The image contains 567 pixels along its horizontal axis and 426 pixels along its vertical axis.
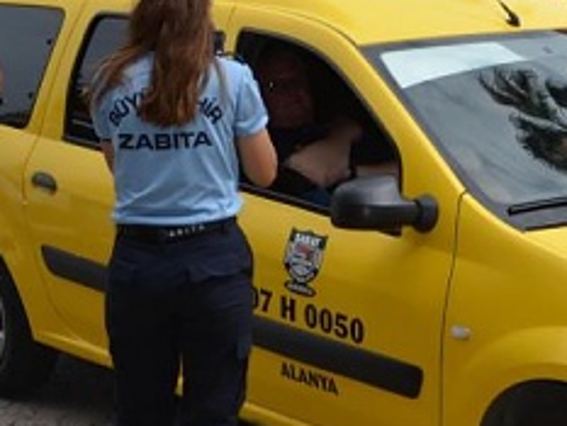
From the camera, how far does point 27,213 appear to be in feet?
19.1

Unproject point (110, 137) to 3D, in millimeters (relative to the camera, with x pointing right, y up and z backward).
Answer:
(-457, 202, -4305)

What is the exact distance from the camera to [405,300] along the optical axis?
438cm

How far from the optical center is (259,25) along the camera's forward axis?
5.10 metres

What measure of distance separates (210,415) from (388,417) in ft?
1.78

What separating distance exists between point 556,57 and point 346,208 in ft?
3.85

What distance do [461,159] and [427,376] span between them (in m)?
0.63

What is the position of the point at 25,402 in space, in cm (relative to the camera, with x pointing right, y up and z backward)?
(-100, -75, -633)

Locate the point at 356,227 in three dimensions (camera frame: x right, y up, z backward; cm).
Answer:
(20, -4, -426)

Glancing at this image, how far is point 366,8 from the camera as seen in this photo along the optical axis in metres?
4.95

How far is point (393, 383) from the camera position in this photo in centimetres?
444

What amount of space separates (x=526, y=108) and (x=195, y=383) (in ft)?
4.42

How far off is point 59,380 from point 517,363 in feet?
9.92

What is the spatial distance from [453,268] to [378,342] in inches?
14.1

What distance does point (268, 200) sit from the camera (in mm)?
4939

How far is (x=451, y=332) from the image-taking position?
424 centimetres

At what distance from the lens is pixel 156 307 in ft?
13.7

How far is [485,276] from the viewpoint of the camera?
164 inches
